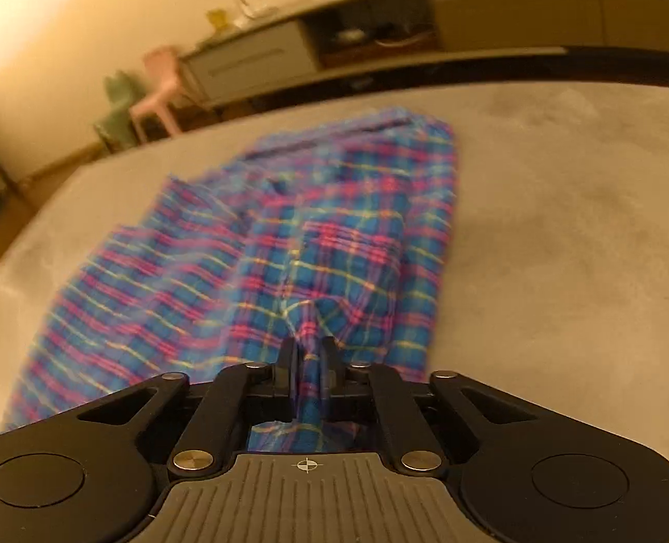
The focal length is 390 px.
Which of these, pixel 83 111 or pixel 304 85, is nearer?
pixel 304 85

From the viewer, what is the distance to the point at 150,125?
214.7 centimetres

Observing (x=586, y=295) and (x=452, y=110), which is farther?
(x=452, y=110)

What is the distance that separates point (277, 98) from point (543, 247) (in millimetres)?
1784

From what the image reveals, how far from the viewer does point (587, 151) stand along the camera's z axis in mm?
249

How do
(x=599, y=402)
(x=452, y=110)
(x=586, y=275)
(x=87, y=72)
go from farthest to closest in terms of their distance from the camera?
(x=87, y=72) → (x=452, y=110) → (x=586, y=275) → (x=599, y=402)

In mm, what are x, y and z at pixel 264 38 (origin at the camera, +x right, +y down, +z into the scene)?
(-274, -957, 1356)

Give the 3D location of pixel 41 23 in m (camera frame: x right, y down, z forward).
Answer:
(-2.121, -1.851, 1.773)

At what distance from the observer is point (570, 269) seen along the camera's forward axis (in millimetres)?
200

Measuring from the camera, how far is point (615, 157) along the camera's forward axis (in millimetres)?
234

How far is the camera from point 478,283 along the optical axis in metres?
0.221

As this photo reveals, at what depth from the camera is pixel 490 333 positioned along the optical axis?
7.80 inches

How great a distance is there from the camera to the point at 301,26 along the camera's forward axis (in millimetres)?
1283

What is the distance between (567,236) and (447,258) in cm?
8.2

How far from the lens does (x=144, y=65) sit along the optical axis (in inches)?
78.66

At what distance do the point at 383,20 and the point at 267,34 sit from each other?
47.9 cm

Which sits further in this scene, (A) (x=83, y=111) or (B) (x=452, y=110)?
(A) (x=83, y=111)

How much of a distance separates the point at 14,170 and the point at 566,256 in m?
5.438

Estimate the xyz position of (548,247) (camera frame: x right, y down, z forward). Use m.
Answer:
(0.134, -0.015, 0.215)

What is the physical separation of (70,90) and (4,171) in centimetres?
252.8

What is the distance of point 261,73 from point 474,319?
162.9 centimetres

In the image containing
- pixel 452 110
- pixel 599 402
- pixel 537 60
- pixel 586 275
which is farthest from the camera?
pixel 537 60

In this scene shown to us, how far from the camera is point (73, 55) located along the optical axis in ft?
6.534
